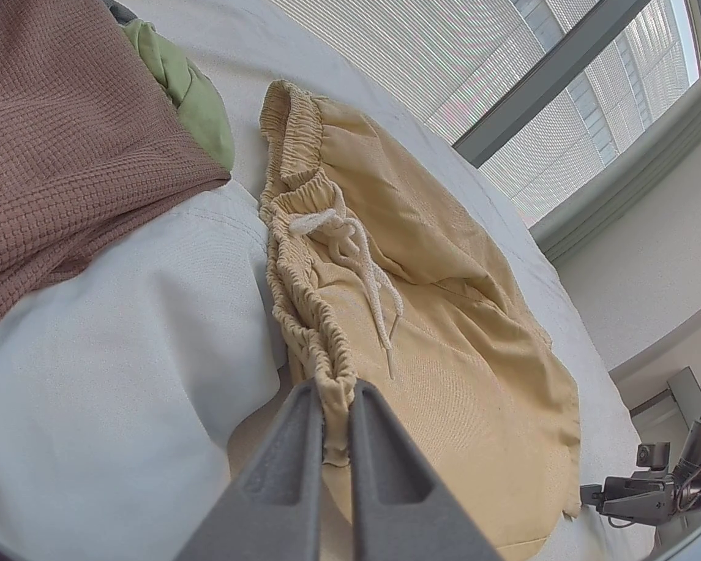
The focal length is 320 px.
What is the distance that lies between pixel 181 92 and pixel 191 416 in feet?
0.534

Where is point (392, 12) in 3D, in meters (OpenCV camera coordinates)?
(0.165, -0.926, 0.863)

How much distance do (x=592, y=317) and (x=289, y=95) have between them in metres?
2.139

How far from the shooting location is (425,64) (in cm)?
104.5

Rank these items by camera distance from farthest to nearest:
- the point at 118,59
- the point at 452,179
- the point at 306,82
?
the point at 452,179 > the point at 306,82 > the point at 118,59

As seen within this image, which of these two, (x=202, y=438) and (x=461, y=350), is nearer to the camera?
(x=202, y=438)

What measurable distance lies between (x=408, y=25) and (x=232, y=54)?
96.5 cm

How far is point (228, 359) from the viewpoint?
10.3cm

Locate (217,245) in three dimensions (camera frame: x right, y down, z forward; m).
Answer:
(-0.053, -0.013, 0.120)

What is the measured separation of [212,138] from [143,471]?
6.59 inches

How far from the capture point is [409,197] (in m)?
0.247

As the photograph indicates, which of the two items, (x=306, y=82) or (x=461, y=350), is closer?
(x=461, y=350)

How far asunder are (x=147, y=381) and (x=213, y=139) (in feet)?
0.469

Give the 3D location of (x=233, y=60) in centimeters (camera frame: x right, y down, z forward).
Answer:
(-13.2, -24.4, 28.8)

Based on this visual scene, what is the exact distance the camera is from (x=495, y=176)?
5.134 feet

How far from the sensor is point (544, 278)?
880mm

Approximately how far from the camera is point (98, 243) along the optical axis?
0.269ft

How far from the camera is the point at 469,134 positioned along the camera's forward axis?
1.342 meters

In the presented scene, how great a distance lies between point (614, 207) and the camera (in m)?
1.565

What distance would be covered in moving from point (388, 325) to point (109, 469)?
167 millimetres

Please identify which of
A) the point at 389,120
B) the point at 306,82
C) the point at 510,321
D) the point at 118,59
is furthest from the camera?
the point at 389,120

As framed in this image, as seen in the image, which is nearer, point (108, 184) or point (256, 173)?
point (108, 184)

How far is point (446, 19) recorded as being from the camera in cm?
88.7
